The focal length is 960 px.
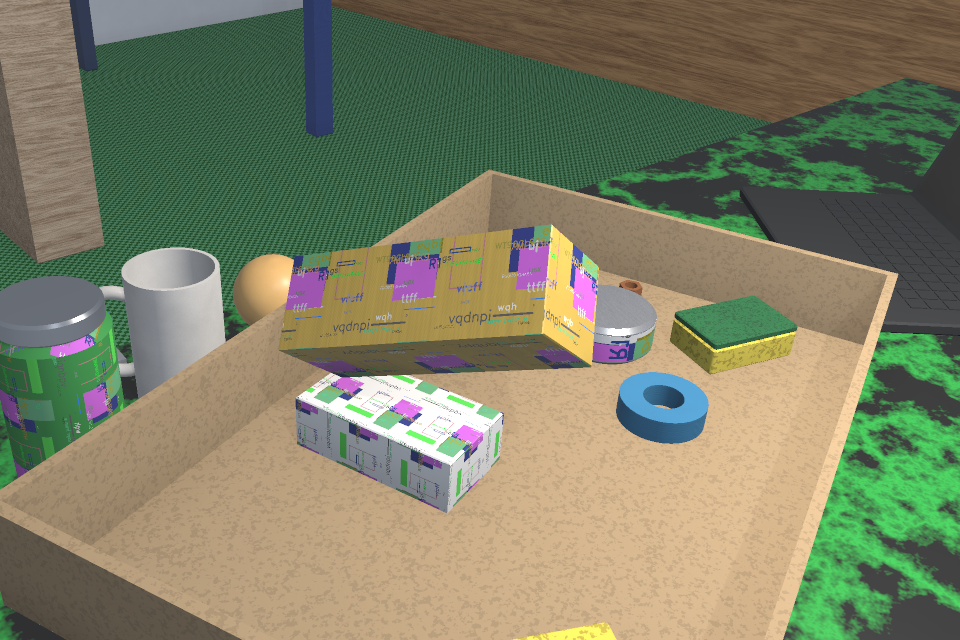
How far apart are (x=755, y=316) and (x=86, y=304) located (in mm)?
541

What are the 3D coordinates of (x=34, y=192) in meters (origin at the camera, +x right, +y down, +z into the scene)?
(-0.980, -0.281, 2.113)

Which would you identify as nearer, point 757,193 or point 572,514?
point 572,514

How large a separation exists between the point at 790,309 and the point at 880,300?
0.349ft

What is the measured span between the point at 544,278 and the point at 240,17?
160.40 inches

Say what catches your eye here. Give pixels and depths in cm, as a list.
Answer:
- box [401, 434]: 63.9 cm

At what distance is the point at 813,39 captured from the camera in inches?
128.95

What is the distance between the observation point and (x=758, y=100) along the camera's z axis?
3472 mm

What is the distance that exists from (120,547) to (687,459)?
0.39 m

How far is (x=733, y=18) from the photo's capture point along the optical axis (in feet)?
11.21

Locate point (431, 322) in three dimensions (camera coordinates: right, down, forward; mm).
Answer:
(-29, 2, 579)

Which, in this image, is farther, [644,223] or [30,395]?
[644,223]

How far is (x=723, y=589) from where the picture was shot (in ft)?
1.95

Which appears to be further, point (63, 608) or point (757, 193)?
point (757, 193)

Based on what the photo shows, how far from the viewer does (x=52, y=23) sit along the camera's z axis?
78.54 inches

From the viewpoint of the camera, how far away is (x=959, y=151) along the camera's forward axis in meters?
1.11

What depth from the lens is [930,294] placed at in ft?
3.09

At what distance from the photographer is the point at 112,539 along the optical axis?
0.60 metres
